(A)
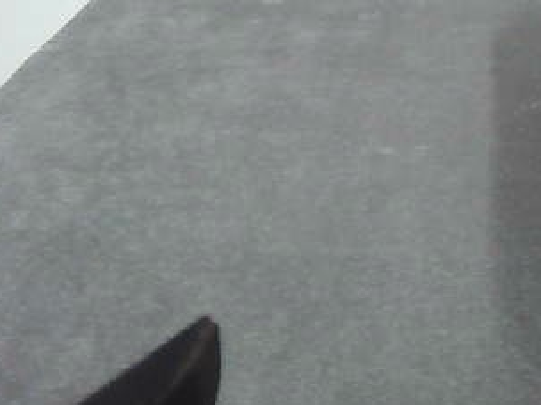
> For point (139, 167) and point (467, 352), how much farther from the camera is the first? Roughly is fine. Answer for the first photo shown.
Roughly 0.13 meters farther from the camera.
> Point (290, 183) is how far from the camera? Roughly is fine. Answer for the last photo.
I'd say 0.37 meters.
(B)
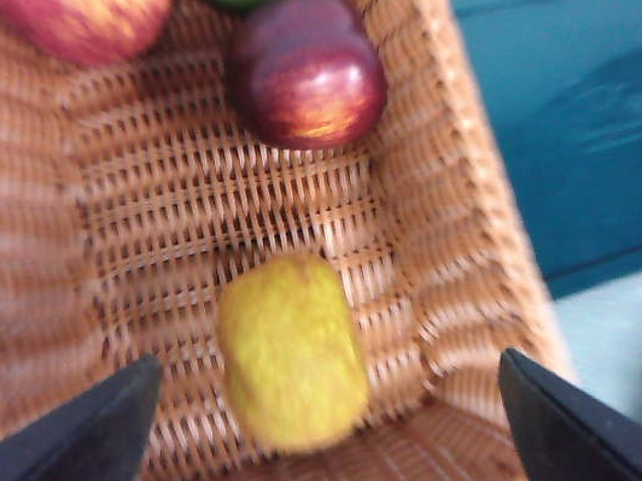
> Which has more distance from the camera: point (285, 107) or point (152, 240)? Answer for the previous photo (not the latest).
I'd go with point (285, 107).
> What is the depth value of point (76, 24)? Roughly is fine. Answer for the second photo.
It's 0.20 meters away.
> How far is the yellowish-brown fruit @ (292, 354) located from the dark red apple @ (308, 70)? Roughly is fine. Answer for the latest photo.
Around 0.10 meters.
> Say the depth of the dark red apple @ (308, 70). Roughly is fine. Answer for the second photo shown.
About 0.20 meters from the camera.
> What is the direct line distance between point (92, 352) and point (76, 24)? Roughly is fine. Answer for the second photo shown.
Approximately 0.12 meters.
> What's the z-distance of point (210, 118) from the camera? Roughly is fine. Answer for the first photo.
The depth is 0.42 meters.
